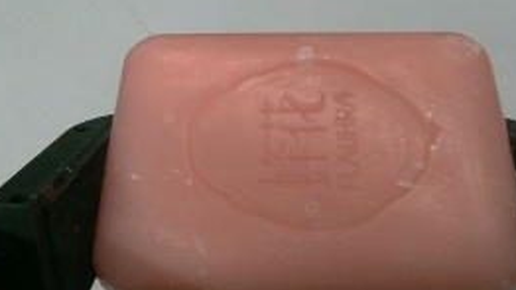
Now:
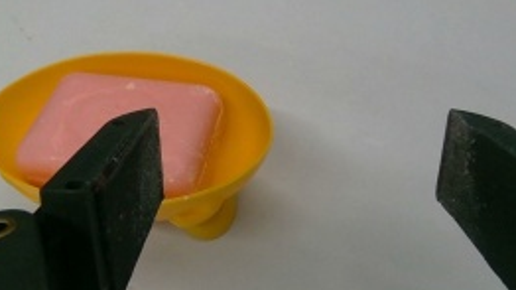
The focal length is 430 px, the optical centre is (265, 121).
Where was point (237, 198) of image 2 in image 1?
hidden
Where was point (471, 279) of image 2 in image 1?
out of view
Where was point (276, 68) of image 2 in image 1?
hidden
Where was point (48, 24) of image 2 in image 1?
[168, 17]
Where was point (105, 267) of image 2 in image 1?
on the gripper
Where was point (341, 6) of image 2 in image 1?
[505, 10]
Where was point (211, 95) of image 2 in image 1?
hidden
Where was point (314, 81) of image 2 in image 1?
hidden
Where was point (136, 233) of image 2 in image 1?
on the gripper
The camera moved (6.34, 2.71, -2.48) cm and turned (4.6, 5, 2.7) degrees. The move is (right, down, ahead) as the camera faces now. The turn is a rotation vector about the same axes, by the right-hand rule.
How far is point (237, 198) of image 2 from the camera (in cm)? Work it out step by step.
Match in image 1: hidden, so can't triangulate
Depth ~ 21.2 cm
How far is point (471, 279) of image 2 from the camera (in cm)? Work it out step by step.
Match in image 1: out of view, so can't triangulate
Depth ~ 18.2 cm
